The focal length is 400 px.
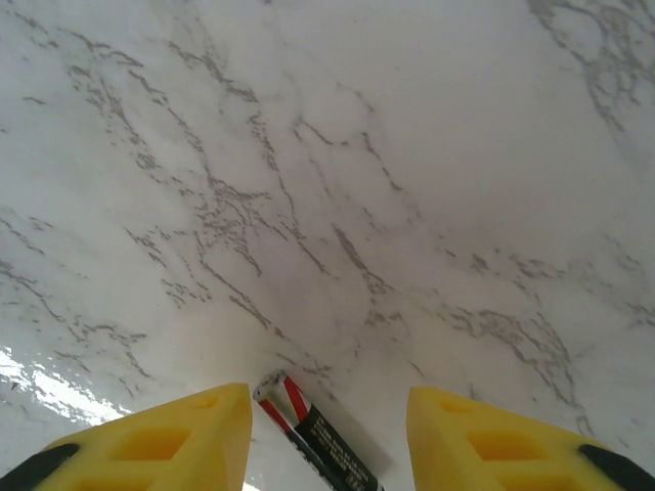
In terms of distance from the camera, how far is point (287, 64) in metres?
0.095

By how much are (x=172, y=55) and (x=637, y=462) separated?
0.161 metres

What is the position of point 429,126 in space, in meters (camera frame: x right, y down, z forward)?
(0.025, -0.030, 0.098)

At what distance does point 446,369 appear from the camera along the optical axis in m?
0.105

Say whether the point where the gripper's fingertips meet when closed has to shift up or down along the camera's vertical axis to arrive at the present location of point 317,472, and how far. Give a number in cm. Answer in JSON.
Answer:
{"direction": "down", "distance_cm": 1.9}

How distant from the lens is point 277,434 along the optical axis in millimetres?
107

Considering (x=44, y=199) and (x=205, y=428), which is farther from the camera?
(x=44, y=199)

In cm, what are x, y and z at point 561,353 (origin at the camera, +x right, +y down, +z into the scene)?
(6.2, 2.8, 10.5)

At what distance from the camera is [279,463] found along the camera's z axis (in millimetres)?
108

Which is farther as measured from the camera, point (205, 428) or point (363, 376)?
point (363, 376)

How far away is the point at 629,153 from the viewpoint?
0.099 m

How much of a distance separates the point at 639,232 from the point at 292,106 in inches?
3.67

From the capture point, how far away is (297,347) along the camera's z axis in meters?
0.104

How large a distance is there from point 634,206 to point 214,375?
0.116 metres

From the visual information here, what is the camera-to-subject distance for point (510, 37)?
0.313 feet

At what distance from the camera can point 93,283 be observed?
0.330 ft

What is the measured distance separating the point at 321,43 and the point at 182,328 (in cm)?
7.8

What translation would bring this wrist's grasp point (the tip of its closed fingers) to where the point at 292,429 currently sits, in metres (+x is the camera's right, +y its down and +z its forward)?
(-0.009, 0.007, 0.003)

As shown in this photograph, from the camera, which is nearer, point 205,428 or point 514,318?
point 205,428

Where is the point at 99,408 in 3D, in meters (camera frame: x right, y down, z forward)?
(-0.060, 0.042, 0.105)

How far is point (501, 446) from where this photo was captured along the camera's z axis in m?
0.071

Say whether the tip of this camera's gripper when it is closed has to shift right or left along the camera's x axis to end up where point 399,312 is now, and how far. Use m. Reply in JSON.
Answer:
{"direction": "right", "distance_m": 0.018}

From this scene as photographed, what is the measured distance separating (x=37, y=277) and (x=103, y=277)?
1.7cm

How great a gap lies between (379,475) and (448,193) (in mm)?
77

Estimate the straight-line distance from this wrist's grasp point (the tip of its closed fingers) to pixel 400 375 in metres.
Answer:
0.022
